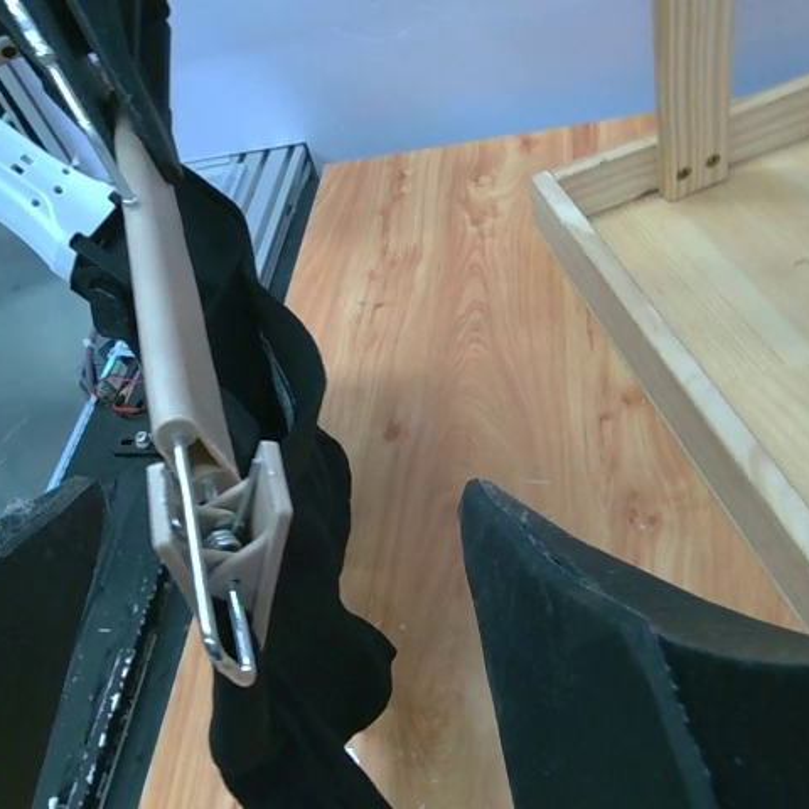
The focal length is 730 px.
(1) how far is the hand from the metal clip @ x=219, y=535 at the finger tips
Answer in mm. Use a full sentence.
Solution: The separation between the fingertips and the metal clip @ x=219, y=535 measures 16 mm.
